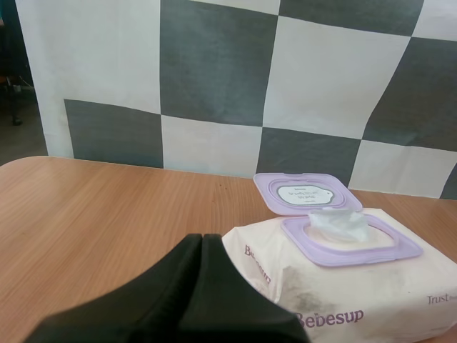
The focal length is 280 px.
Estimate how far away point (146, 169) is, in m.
0.451
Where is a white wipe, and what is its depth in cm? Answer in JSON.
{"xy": [335, 224], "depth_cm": 22.3}
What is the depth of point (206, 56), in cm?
37.5
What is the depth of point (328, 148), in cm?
43.2
